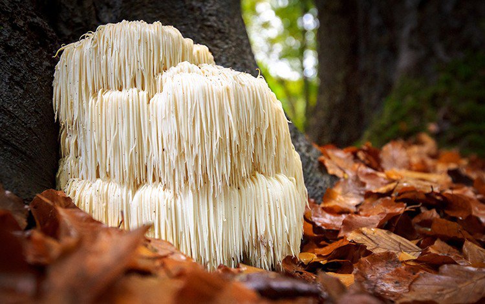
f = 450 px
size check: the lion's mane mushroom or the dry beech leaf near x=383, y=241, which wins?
the lion's mane mushroom
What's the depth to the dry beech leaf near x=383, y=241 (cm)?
around 53.1 centimeters
